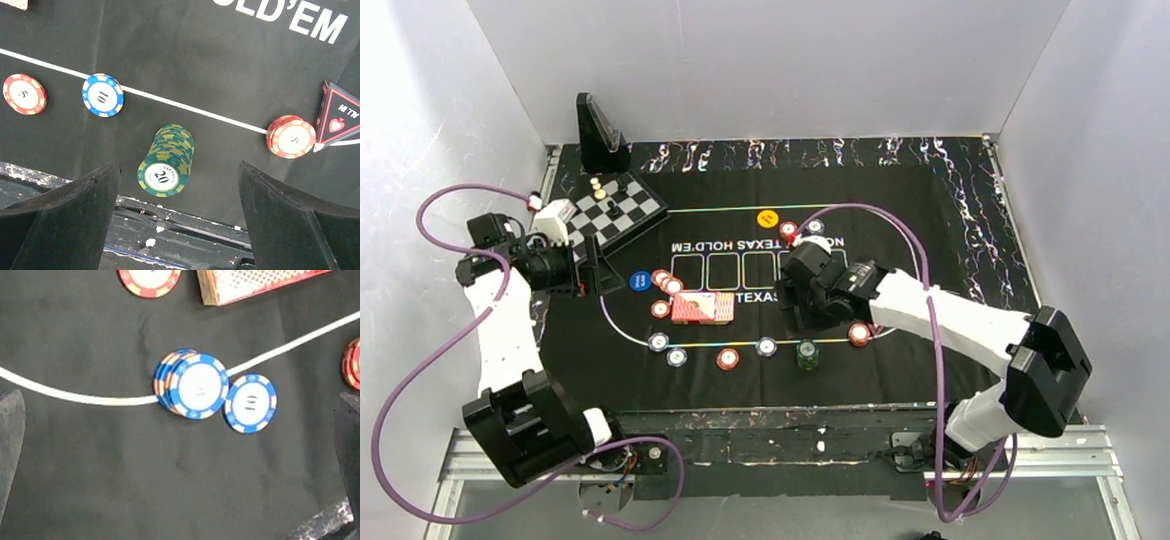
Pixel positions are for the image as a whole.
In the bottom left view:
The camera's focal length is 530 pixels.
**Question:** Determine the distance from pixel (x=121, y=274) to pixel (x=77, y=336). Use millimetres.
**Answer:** 44mm

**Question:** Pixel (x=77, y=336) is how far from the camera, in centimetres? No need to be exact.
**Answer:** 30cm

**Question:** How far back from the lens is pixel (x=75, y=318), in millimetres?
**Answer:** 296mm

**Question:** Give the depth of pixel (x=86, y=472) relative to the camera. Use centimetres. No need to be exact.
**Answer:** 32cm

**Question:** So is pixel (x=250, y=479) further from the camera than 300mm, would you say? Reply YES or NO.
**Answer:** YES

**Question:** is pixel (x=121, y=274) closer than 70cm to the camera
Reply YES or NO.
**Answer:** YES

